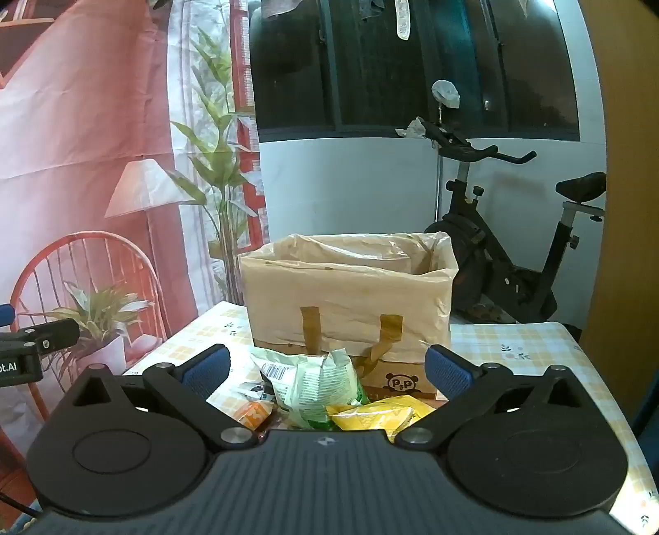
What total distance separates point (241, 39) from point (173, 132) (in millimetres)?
480

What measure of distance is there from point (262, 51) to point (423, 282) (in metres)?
1.53

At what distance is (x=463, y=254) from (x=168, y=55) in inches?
55.94

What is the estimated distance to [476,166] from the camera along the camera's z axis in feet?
4.85

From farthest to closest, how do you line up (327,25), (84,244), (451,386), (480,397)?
(327,25) > (84,244) > (451,386) > (480,397)

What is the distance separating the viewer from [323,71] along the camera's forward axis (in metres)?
1.42

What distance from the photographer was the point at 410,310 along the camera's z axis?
35.9 cm

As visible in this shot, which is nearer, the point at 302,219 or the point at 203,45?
the point at 203,45

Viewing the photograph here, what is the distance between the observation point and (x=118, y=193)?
21.25 inches

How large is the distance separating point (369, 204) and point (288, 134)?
1.796 feet

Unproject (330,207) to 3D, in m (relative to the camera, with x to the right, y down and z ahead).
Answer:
(0.021, -0.309, 1.464)

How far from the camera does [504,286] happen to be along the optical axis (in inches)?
47.62

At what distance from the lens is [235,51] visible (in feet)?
2.62

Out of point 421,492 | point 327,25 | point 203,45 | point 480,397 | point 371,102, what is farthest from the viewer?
point 371,102

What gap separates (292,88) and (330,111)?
0.24 meters

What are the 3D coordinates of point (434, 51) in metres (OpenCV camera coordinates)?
(0.716, -1.453, 1.555)

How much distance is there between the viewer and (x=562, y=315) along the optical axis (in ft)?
3.78

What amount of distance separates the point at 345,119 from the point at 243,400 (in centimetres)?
149.9

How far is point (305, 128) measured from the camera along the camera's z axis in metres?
1.45

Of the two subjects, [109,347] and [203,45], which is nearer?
[109,347]

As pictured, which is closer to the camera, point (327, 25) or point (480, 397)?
point (480, 397)

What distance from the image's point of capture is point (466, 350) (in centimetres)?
52.9

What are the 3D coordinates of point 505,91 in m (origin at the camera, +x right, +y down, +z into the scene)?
(0.988, -0.994, 1.263)
